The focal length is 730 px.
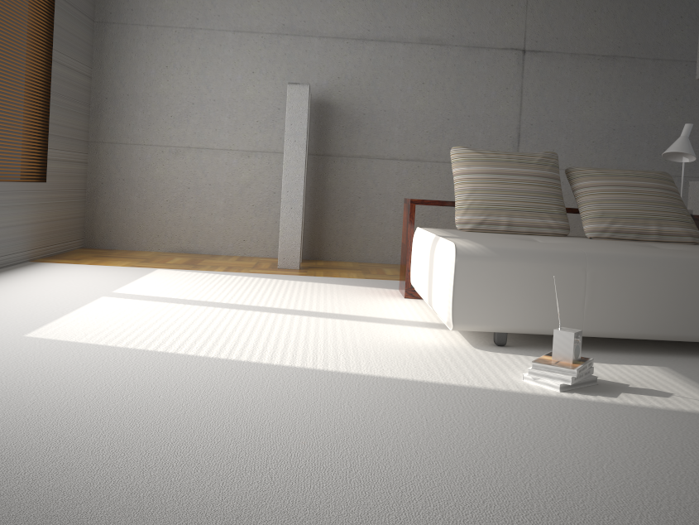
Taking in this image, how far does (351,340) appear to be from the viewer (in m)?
3.74

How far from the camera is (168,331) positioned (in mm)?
3715

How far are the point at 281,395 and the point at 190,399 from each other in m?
0.33

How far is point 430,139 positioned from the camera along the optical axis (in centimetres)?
755

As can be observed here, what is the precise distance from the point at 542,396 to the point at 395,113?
5057mm

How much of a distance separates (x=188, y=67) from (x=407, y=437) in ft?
19.5

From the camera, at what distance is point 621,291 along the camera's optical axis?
3.70 meters

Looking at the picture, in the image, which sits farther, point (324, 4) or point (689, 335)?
point (324, 4)

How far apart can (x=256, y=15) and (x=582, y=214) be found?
4136 millimetres

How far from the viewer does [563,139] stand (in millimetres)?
7598

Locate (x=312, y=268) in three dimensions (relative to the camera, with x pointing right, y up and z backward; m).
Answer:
(-0.35, -0.05, -6.84)

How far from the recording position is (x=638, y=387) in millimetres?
3128

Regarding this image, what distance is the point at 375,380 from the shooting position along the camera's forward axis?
118 inches

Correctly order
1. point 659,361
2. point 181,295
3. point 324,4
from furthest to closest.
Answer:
point 324,4 → point 181,295 → point 659,361

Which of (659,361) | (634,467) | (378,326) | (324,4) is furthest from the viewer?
(324,4)

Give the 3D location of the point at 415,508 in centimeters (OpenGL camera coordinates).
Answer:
(16, -60, -184)

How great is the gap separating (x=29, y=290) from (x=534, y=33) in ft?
18.0

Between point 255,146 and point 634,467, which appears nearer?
point 634,467

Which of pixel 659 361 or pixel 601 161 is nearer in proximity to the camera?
pixel 659 361

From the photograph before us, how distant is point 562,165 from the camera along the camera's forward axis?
7.63 meters

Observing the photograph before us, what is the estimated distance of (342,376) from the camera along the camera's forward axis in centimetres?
304

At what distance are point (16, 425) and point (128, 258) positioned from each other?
469cm

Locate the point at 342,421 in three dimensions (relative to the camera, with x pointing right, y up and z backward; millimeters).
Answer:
(-24, -521, -2469)
